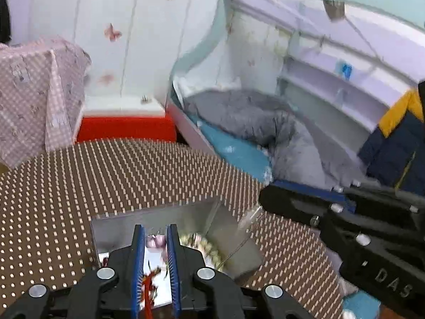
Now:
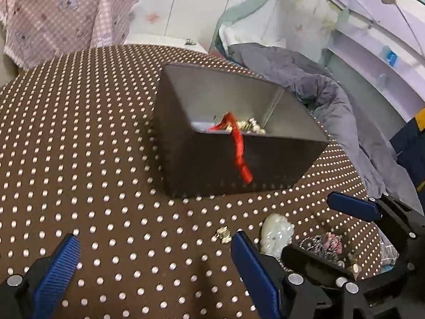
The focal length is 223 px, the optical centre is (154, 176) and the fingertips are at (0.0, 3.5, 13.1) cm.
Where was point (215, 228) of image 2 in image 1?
out of view
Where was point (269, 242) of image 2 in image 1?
out of view
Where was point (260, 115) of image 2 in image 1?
[202, 223]
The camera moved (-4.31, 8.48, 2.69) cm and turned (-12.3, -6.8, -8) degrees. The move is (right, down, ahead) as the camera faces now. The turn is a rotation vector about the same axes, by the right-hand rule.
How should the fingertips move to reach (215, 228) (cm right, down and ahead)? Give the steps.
Match in image 1: out of view, so can't triangulate
Estimated depth ~ 15.7 cm
Right of the camera ~ 4.5 cm
Down from the camera ~ 3.9 cm
Offset = (right, down, depth) - fingertips = (4.5, 3.9, 15.7) - (0.0, 3.5, 13.1) = (4.5, 0.4, 2.6) cm
Between the fingers? no
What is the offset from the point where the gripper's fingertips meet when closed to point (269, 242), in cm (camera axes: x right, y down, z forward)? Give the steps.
Match in image 1: out of view, so can't triangulate
Estimated depth ~ 14.8 cm
Right of the camera ~ 8.7 cm
Down from the camera ~ 5.0 cm
Offset = (right, down, depth) - fingertips = (8.7, 5.0, 14.8) - (0.0, 3.5, 13.1) = (8.7, 1.5, 1.7) cm
Between the fingers? no
